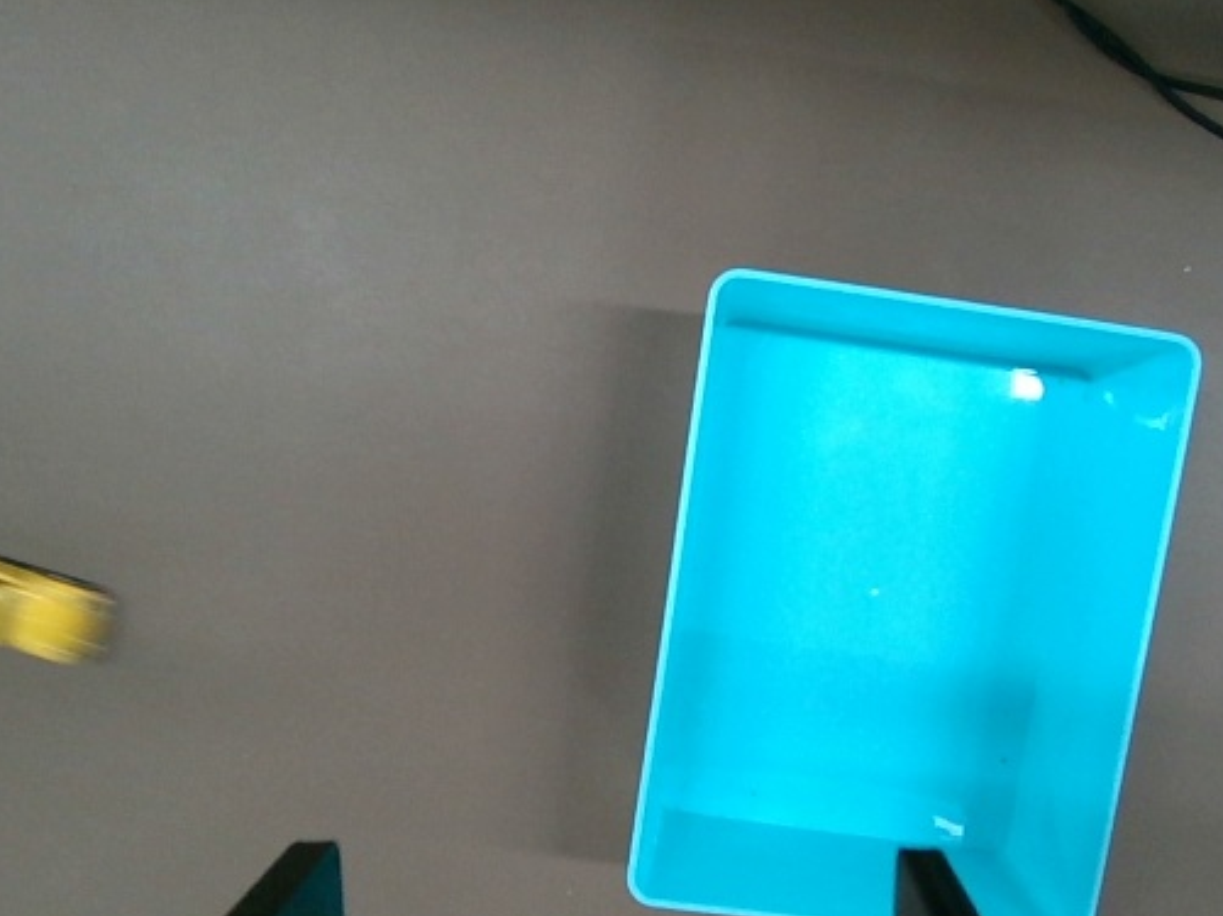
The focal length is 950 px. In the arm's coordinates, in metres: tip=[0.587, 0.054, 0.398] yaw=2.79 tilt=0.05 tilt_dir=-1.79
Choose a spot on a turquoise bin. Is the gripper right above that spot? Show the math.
Turquoise bin: pixel (931, 484)
Spot straight below the gripper: (669, 579)
Offset right in the picture ≈ 0.156 m
Offset up in the picture ≈ 0.055 m
Picture right, in the arm's axes = (cos(yaw), sin(yaw)) = (cos(2.79), sin(2.79)) = (-0.939, 0.344)
Picture up, in the arm's axes = (-sin(yaw), cos(yaw)) = (-0.344, -0.939)
Move = offset right × picture right + offset up × picture up = 0.156 × (-0.939, 0.344) + 0.055 × (-0.344, -0.939) = (-0.165, 0.002) m
Target = tip + move = (0.587, 0.054) + (-0.165, 0.002) = (0.422, 0.056) m
Length of the move = √((-0.165)² + 0.002²) = 0.165 m
Lined up (within 0.02 m)? 0.165 ≥ 0.02, so no
